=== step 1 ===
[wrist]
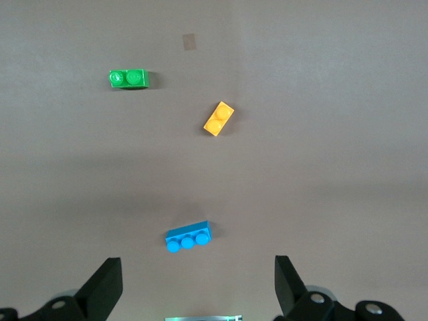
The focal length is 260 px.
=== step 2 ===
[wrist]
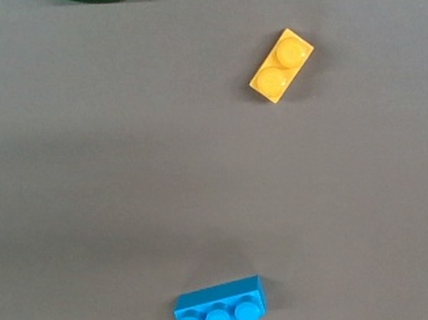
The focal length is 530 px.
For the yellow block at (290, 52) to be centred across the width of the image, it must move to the left.
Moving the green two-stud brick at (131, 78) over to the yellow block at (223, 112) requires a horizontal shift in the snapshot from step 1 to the right.
